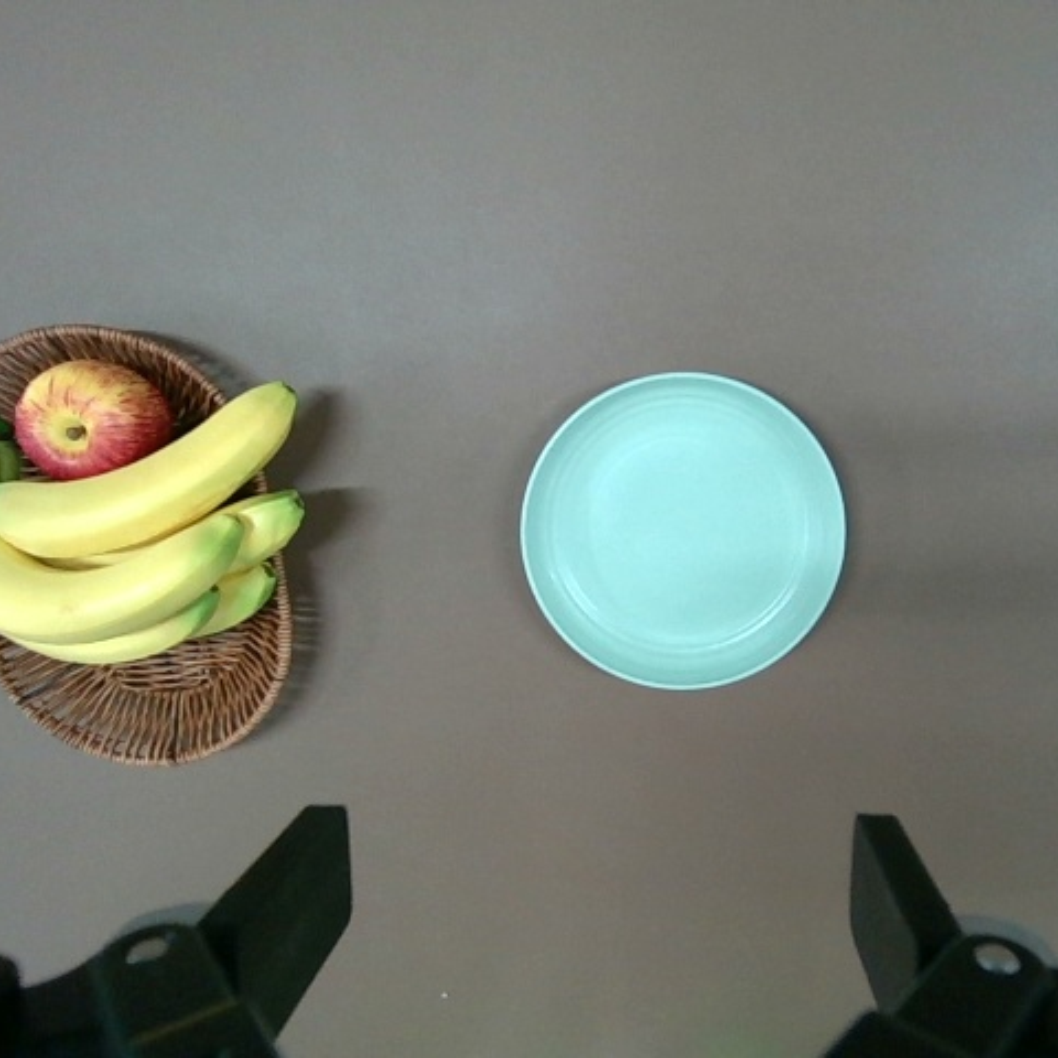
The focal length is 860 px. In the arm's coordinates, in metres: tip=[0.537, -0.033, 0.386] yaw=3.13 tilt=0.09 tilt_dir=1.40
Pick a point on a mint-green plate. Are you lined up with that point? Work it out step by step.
Mint-green plate: pixel (682, 505)
Spot straight below the gripper: (649, 529)
Gap right in the image ≈ 0.021 m
Gap up in the image ≈ 0.015 m
Image right, in the arm's axes = (cos(yaw), sin(yaw)) = (cos(3.13), sin(3.13)) = (-1.000, 0.012)
Image up, in the arm's axes = (-sin(yaw), cos(yaw)) = (-0.012, -1.000)
Move = gap right · image right + gap up · image up = 0.021 · (-1.000, 0.012) + 0.015 · (-0.012, -1.000) = (-0.021, -0.015) m
Goal = tip + move = (0.537, -0.033) + (-0.021, -0.015) = (0.516, -0.048) m
Length of the move = √((-0.021)² + (-0.015)²) = 0.026 m
Lined up (within 0.02 m)? 0.026 ≥ 0.02, so no
